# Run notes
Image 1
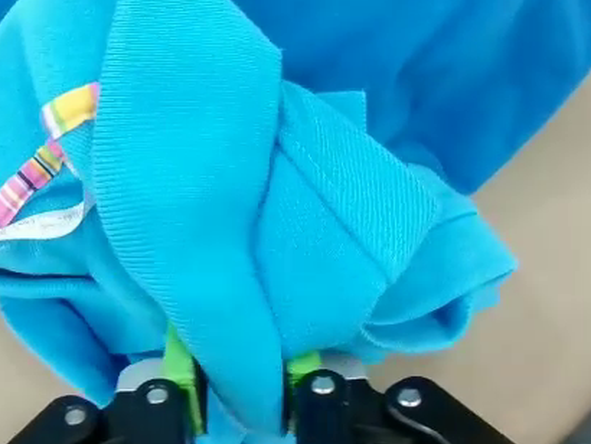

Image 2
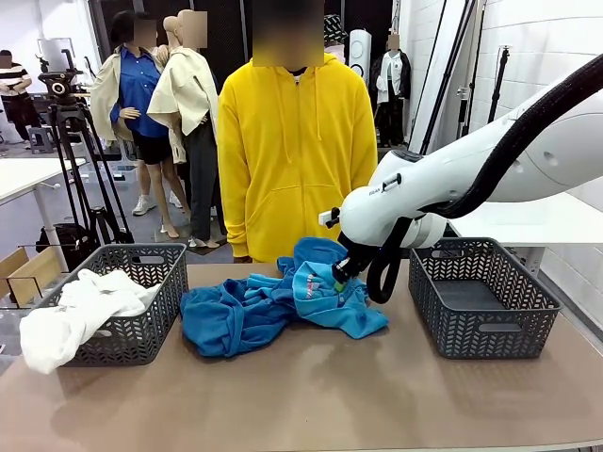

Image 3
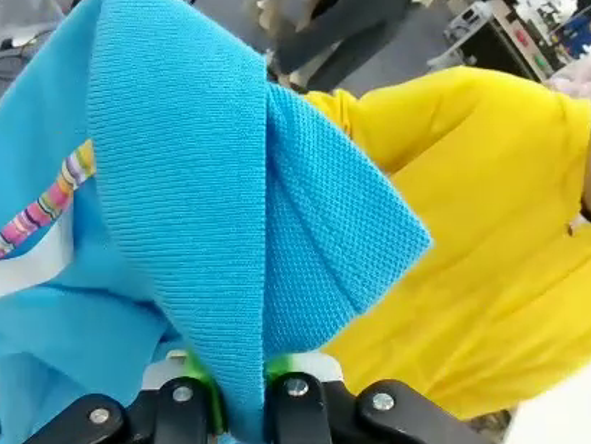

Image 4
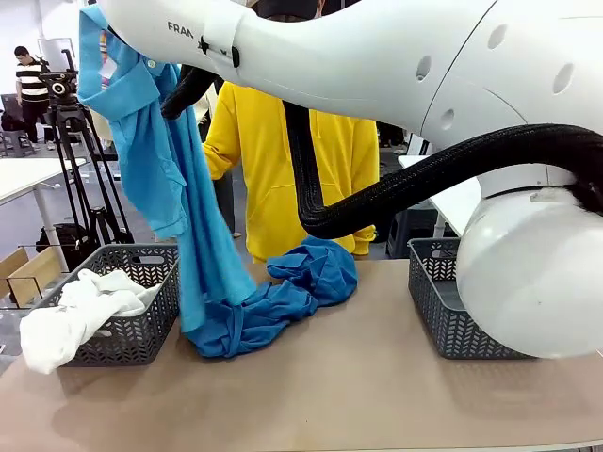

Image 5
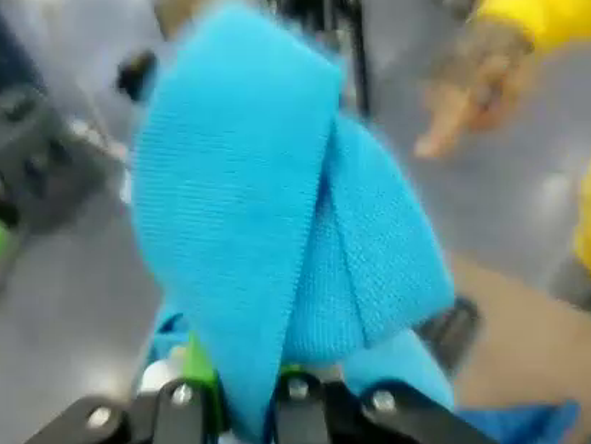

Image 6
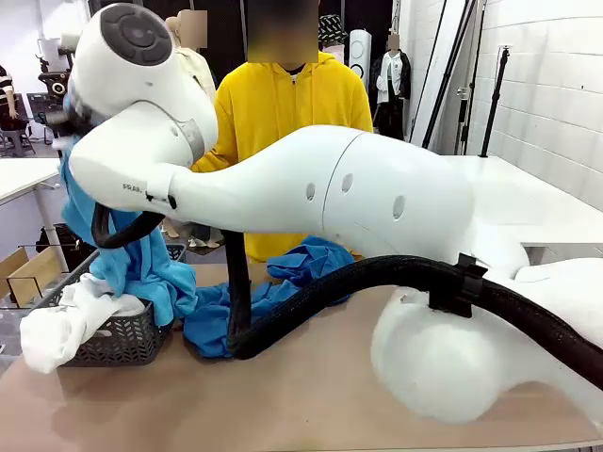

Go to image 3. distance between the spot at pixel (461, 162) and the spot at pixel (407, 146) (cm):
7.8
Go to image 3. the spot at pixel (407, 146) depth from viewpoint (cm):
68.3
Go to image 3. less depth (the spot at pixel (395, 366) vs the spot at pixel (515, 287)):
spot at pixel (515, 287)
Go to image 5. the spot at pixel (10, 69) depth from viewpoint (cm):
193.2
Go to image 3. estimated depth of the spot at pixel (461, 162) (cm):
64.7
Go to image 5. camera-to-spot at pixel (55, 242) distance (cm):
174.0
